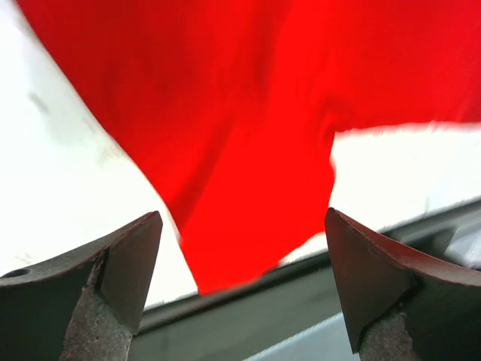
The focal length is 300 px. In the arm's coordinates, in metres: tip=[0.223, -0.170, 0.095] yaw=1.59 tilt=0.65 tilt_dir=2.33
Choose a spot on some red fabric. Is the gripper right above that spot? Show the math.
Red fabric: pixel (226, 95)
Going straight down, the gripper lands at: (184, 161)
Error right in the image ≈ 0.036 m
Error up in the image ≈ 0.044 m
Image right, in the arm's axes = (cos(yaw), sin(yaw)) = (cos(1.59), sin(1.59)) = (-0.019, 1.000)
Image up, in the arm's axes = (-sin(yaw), cos(yaw)) = (-1.000, -0.019)
Move = error right × image right + error up × image up = 0.036 × (-0.019, 1.000) + 0.044 × (-1.000, -0.019) = (-0.045, 0.035) m
New position = tip + move = (0.223, -0.170) + (-0.045, 0.035) = (0.178, -0.135) m
Length of the move = √((-0.045)² + 0.035²) = 0.057 m
Lined up (within 0.02 m)? 0.057 ≥ 0.02, so no
